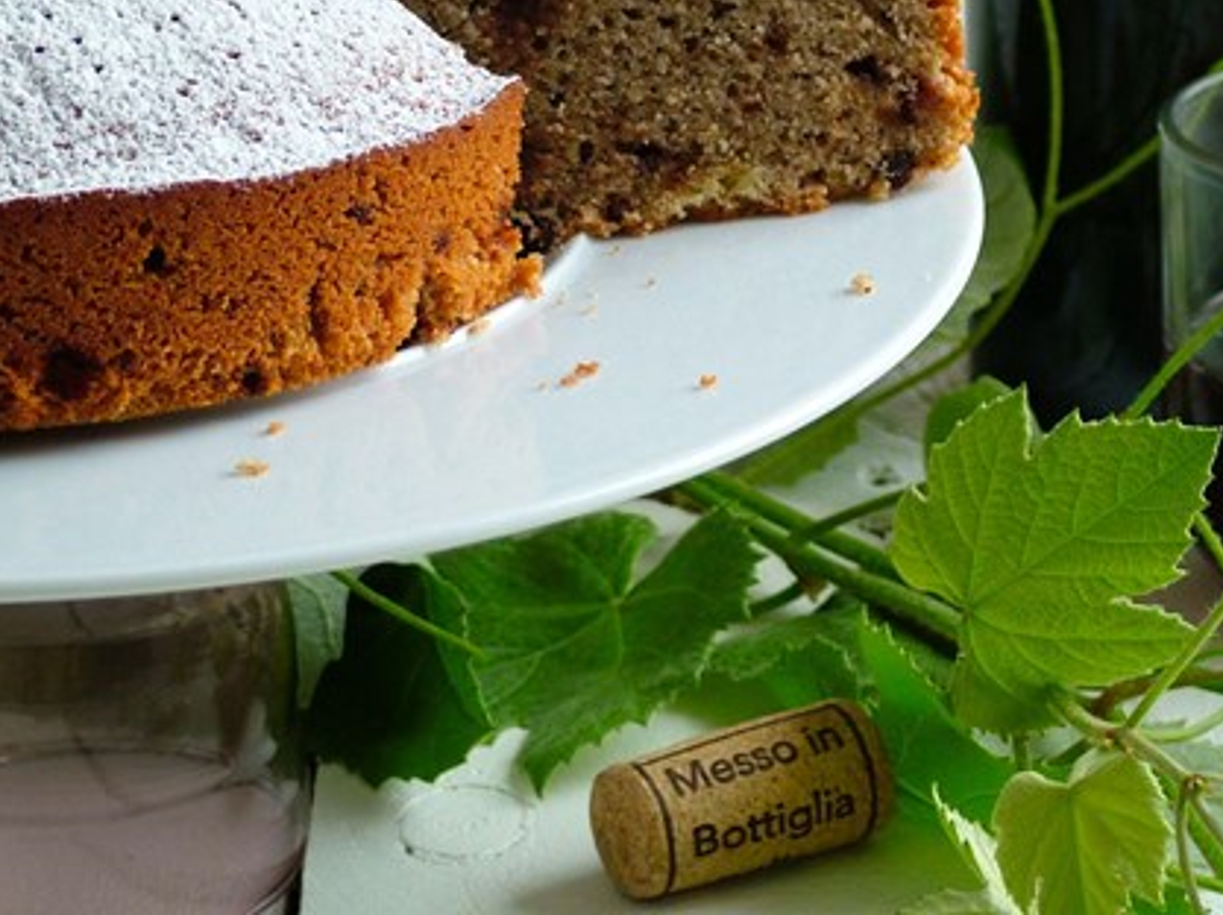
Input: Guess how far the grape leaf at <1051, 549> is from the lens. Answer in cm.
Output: 65.8
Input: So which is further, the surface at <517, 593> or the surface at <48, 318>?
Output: surface at <517, 593>
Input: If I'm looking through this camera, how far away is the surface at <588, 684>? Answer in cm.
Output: 71.6
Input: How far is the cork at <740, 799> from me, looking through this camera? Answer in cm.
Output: 68.8
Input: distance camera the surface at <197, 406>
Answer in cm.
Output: 64.1
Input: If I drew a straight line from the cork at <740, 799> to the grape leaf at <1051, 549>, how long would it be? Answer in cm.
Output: 6.6
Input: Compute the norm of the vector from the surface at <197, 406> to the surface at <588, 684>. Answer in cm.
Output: 10.3
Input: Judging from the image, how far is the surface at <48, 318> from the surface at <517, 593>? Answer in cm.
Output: 12.1
